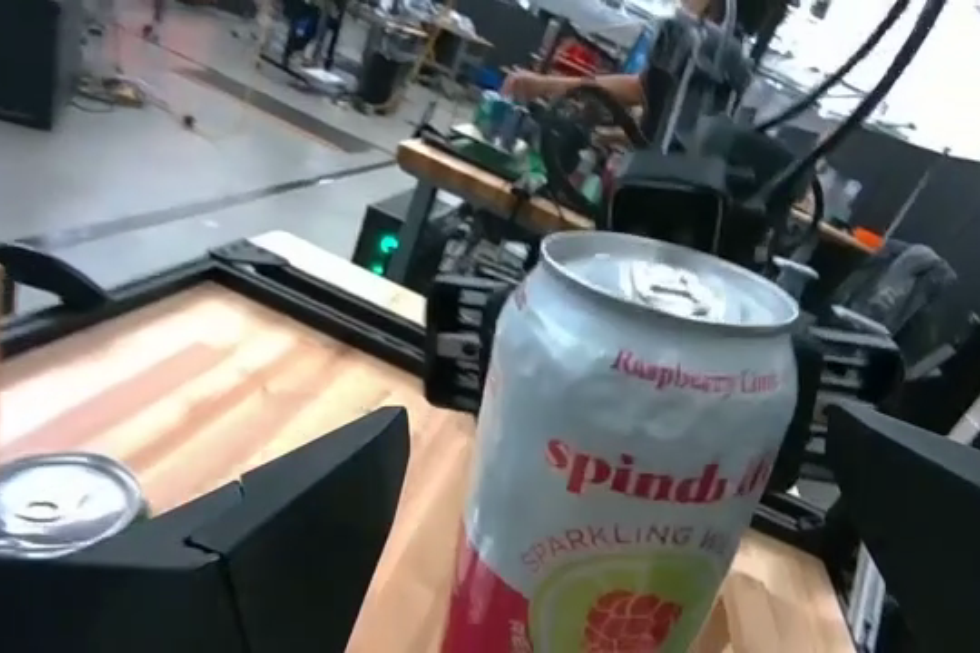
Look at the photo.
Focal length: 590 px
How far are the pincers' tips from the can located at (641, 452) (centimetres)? 1.0 cm.
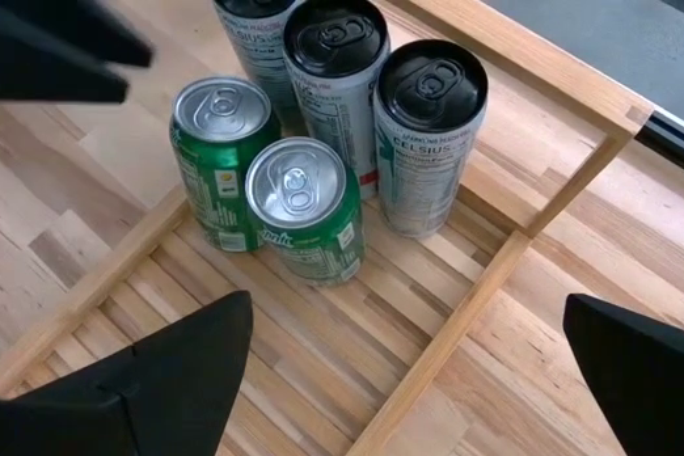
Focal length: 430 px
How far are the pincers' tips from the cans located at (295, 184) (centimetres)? 13.5 cm.
